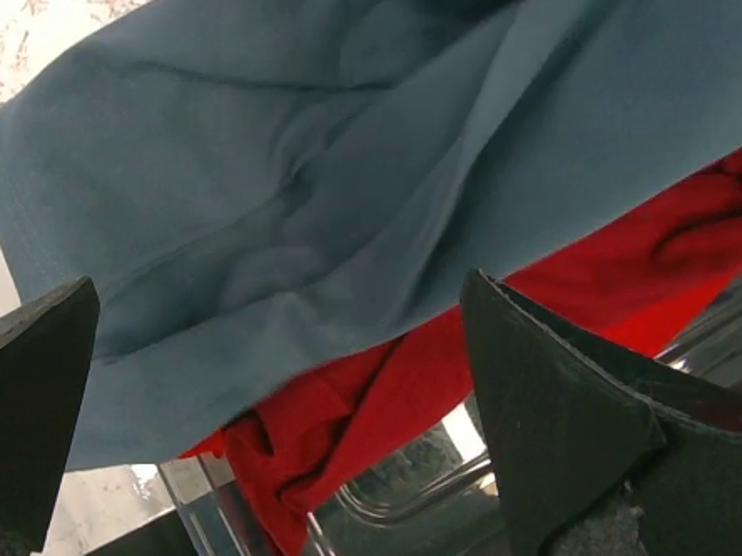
- the cloth at 343,84 L-R distance from jaws: right: 0.03 metres
- distance from camera to the cloth at 343,84: 0.28 metres
